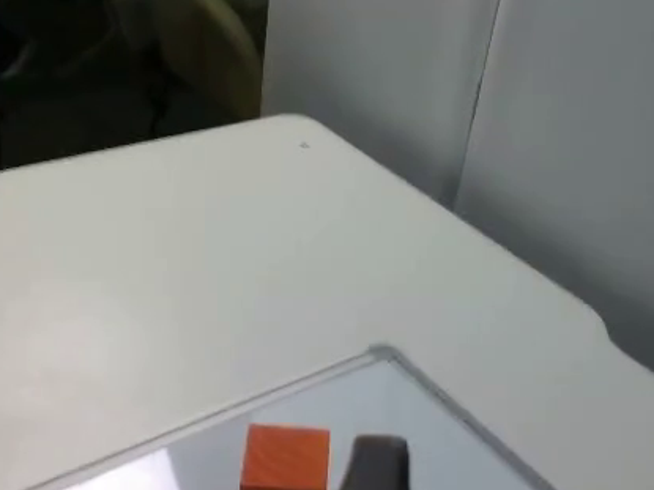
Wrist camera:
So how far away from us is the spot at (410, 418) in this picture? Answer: About 0.74 m.
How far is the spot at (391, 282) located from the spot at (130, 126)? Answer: About 1.92 m.
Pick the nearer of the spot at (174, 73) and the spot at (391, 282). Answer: The spot at (391, 282).
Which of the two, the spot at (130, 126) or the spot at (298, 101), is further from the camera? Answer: The spot at (130, 126).
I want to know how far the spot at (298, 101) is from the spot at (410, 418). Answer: About 0.66 m.
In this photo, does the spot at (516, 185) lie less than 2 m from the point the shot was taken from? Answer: Yes.
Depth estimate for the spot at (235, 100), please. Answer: About 2.08 m.
